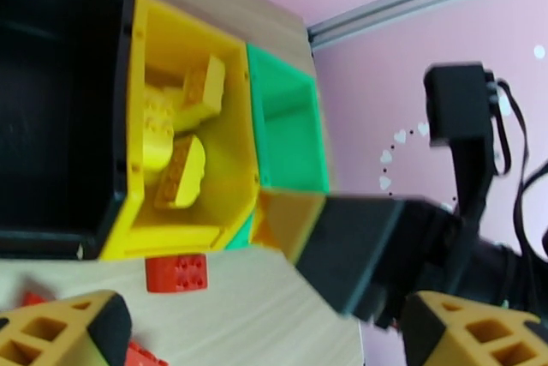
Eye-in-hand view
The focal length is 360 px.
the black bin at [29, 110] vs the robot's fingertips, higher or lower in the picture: higher
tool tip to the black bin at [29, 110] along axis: 0.146 m
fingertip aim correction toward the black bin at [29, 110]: left: 0.170 m, up: 0.002 m
